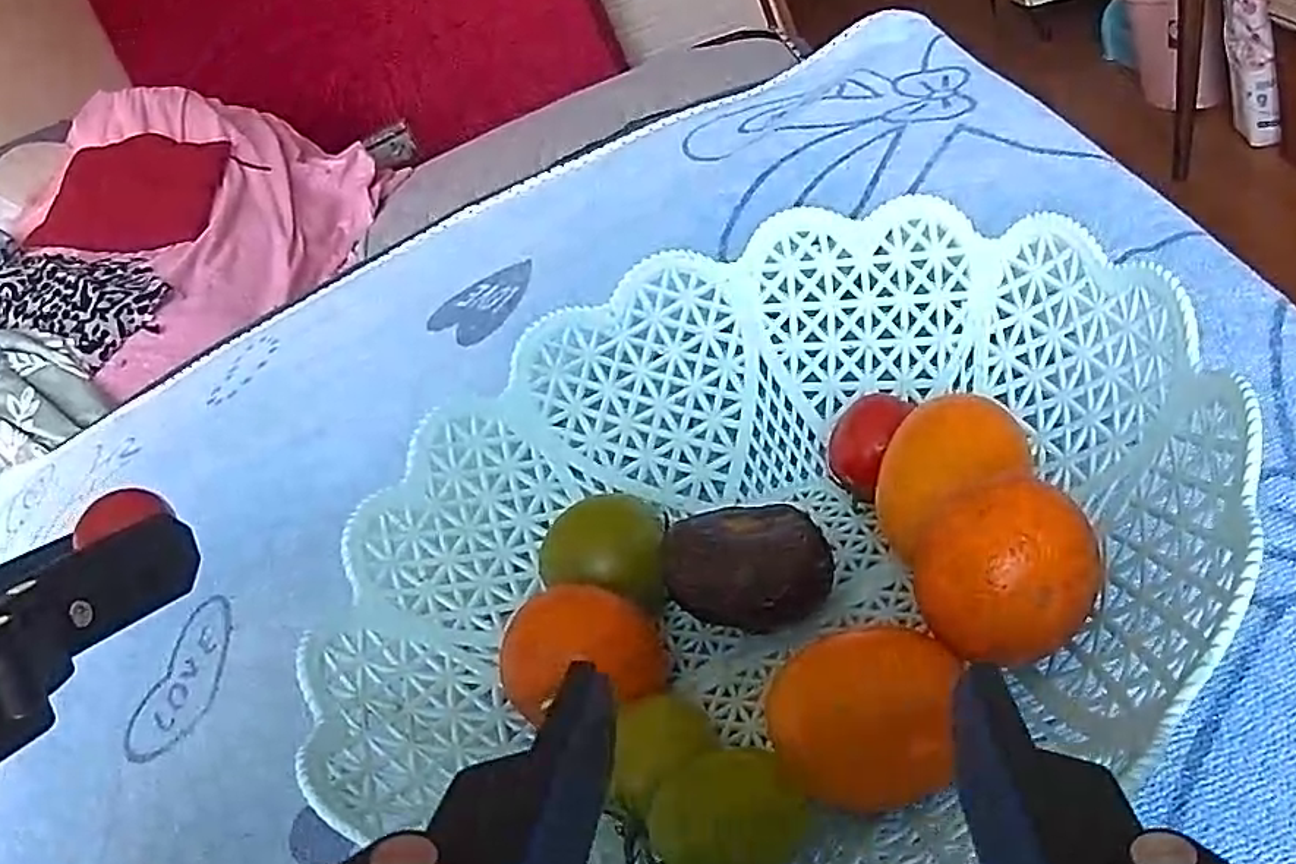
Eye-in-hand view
Input: At what distance from the camera does the basket appear?
A. 27.3 cm
B. 14.9 cm
Output: A. 27.3 cm
Input: Determine the physical width of the dark fruit at [749, 567].
A. 2.0 cm
B. 0.5 cm
C. 4.0 cm
D. 1.0 cm
Output: C. 4.0 cm
Input: For the log: distance between the green tomato at [724, 826] and the small red tomato at [854, 456]?
A. 36.0 cm
B. 5.9 cm
C. 19.7 cm
D. 10.8 cm
Output: D. 10.8 cm
